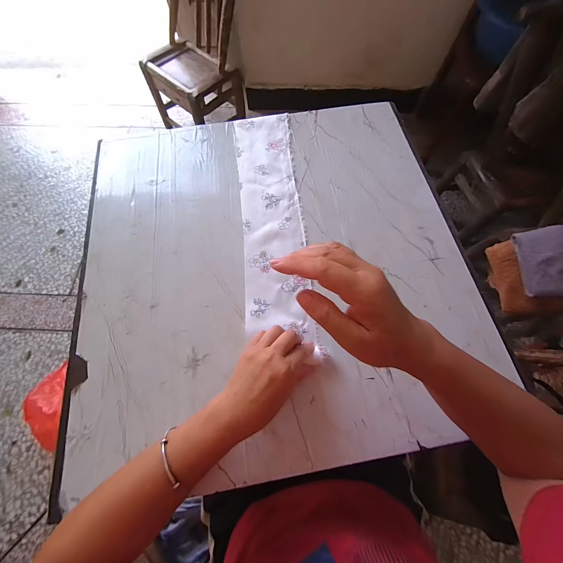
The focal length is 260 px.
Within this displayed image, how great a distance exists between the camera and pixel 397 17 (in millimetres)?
1166

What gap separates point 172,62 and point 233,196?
1.181 metres

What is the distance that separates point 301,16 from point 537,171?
1.140 metres

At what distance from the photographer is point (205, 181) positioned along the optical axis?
0.471m

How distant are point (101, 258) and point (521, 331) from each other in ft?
4.227

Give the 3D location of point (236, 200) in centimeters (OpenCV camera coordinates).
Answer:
(-8.0, -14.4, 45.5)

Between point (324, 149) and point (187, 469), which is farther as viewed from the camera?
point (324, 149)

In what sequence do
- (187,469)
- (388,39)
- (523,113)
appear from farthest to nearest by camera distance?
(388,39) → (523,113) → (187,469)

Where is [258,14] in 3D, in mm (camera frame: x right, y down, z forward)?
(-100, -1149, 1106)

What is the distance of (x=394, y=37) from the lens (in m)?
1.218

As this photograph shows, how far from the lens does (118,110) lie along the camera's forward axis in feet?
4.869

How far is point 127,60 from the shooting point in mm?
1774

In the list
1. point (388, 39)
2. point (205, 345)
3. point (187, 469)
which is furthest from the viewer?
point (388, 39)

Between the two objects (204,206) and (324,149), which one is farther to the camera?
(324,149)

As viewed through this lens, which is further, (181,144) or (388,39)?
(388,39)

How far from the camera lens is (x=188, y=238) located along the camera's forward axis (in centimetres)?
42.8

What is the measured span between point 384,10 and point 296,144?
3.999 ft

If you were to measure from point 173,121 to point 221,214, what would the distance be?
1264 millimetres

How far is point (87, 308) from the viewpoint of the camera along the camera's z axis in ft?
1.257

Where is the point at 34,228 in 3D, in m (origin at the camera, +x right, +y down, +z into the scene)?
(-1.121, -0.239, 1.166)

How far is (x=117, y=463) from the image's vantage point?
31.4 centimetres

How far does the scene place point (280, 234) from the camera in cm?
42.8

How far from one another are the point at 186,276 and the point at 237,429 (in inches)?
9.20
